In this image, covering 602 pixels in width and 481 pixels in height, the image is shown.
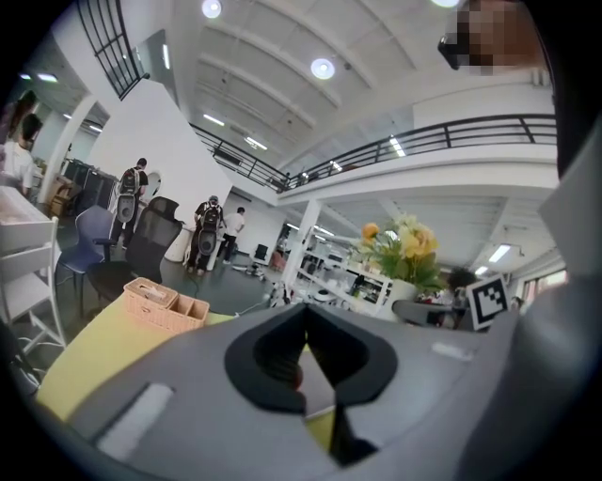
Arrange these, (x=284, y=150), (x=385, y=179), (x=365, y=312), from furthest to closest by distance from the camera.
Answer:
(x=284, y=150) → (x=385, y=179) → (x=365, y=312)

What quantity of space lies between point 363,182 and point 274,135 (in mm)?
4951

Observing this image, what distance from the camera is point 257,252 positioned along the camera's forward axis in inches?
218.33

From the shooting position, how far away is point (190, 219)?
2507 millimetres

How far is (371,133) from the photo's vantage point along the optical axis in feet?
11.750

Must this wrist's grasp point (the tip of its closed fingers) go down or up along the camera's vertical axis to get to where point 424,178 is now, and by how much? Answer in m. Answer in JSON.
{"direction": "up", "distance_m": 0.836}

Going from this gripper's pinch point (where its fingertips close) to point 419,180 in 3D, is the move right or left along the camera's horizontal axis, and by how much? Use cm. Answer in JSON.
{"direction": "right", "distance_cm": 157.4}

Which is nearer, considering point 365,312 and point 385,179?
point 365,312

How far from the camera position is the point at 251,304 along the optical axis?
2064mm

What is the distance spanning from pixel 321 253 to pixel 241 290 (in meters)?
1.677

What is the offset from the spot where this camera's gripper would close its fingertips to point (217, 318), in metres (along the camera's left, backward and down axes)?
(0.403, -0.440, 0.328)

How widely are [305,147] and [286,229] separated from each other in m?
3.421

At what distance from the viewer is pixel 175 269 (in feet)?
6.563

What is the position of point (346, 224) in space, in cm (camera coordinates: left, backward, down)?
(-148.7, -466.9, -38.4)

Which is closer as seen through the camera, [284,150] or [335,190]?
[335,190]

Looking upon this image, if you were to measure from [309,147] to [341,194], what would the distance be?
10.581 ft

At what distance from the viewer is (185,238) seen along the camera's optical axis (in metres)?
2.371

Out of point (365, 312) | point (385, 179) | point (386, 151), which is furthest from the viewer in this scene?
point (386, 151)

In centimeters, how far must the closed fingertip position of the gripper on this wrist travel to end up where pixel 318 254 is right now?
263.1

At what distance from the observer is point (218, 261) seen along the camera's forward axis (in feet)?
11.722

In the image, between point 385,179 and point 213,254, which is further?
point 213,254

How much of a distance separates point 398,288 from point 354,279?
7.848ft

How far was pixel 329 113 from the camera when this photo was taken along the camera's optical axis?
4.060 m

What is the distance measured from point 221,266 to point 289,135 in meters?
5.492

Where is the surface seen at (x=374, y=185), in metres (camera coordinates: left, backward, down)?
(-1.162, -2.074, -0.821)

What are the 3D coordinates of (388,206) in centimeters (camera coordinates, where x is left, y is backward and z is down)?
(-153.4, -230.3, -54.3)

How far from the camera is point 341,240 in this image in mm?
2365
